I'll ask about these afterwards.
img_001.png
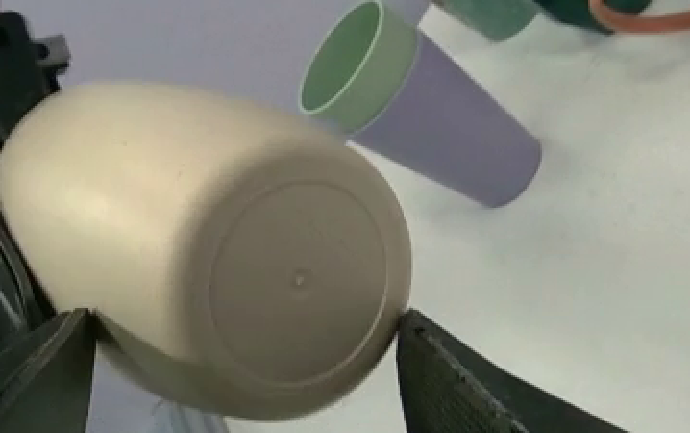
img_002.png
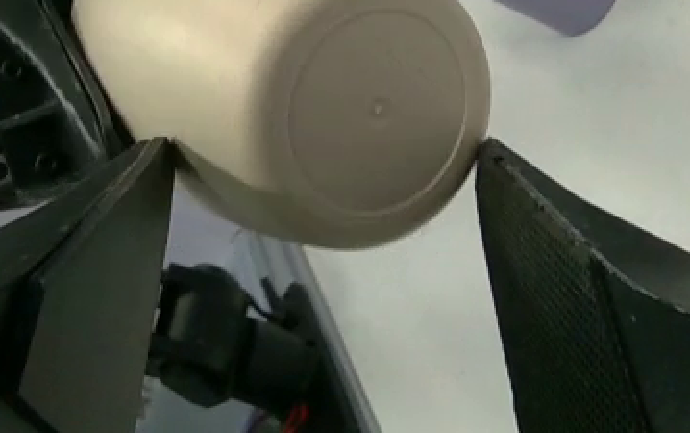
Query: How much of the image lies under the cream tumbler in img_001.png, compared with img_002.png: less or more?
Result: less
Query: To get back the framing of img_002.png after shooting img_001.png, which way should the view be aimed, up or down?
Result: down
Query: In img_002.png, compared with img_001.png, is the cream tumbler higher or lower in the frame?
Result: higher
